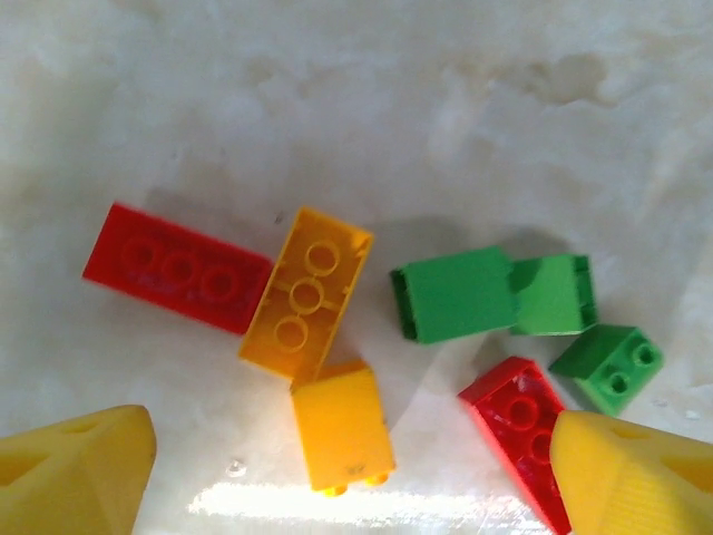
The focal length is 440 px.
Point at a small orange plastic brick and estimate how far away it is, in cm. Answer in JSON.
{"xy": [340, 429], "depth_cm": 15.8}
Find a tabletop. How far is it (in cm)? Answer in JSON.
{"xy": [446, 89], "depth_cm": 20.5}
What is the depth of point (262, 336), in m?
0.169
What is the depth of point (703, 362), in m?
0.205
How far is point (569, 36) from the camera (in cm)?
21.2
